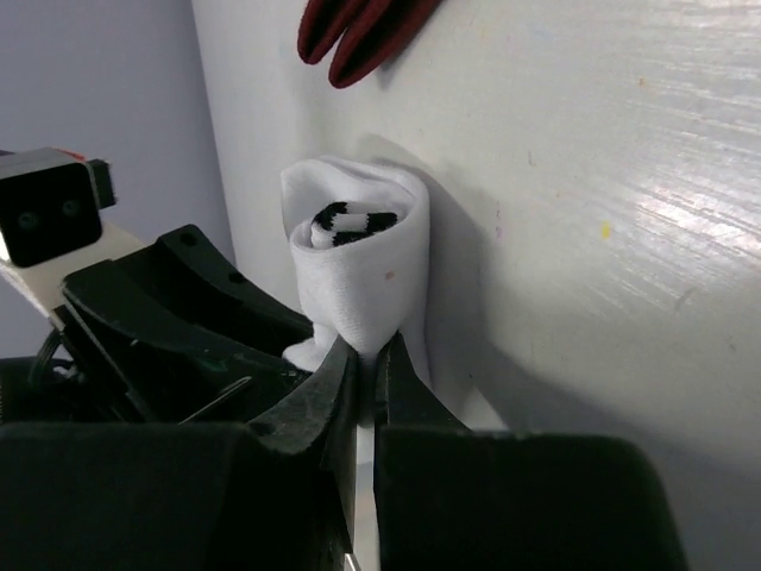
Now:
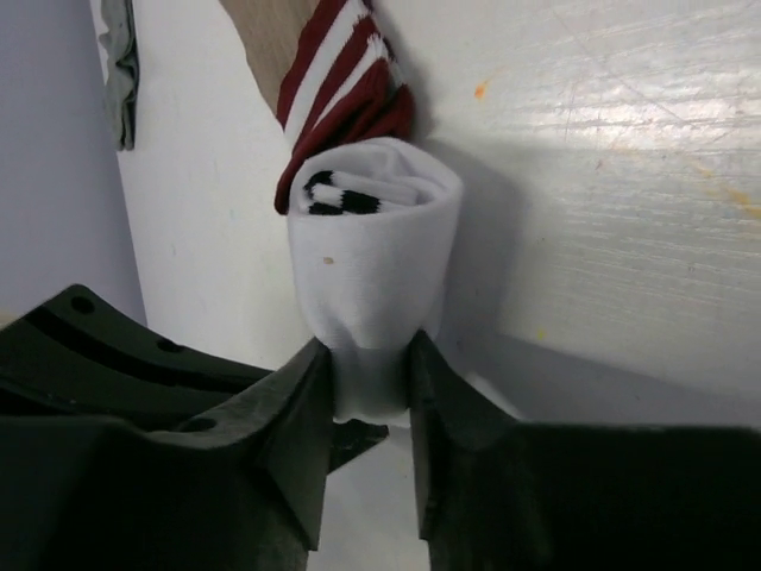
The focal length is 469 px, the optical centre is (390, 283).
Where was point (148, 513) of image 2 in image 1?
on the gripper
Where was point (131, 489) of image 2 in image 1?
on the gripper
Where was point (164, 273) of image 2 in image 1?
[230, 117]
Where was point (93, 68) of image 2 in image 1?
out of view
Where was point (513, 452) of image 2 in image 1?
on the gripper
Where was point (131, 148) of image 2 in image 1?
out of view
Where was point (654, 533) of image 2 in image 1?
on the gripper
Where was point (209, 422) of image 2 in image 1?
on the gripper
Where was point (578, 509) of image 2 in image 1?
on the gripper
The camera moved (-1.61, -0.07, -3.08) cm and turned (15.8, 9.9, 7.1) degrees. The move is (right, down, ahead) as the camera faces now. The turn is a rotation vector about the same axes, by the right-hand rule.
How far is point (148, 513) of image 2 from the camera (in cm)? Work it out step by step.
Same point in image 1: it moves with the camera, so can't triangulate
Estimated depth ≈ 4.0 cm
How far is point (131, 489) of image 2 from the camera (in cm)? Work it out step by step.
Same point in image 1: it moves with the camera, so can't triangulate
Estimated depth ≈ 3.8 cm
